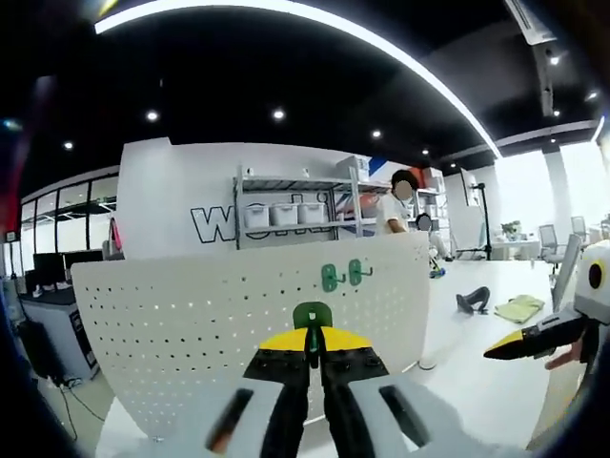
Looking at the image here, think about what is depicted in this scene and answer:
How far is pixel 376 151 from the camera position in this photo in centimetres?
361.5

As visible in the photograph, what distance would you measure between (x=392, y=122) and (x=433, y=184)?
6.682ft

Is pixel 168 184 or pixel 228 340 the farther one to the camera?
pixel 168 184

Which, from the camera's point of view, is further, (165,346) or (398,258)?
(398,258)

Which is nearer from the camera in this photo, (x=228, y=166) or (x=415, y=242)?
(x=415, y=242)

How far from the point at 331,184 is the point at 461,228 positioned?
141.57 inches

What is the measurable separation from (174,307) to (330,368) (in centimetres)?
23.7

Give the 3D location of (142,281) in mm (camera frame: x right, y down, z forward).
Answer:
(-217, 63, 188)

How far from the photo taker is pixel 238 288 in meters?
0.247

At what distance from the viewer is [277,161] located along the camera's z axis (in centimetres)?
282.9

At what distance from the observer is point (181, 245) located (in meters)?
2.178

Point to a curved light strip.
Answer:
[317, 15]

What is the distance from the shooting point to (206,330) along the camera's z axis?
223mm

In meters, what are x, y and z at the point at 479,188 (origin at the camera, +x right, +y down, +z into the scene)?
(1.682, -0.447, 1.428)

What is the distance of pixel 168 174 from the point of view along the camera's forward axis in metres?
2.085

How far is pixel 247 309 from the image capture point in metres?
0.250

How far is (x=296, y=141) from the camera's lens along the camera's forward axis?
116.89 inches

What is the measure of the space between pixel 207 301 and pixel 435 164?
5468mm
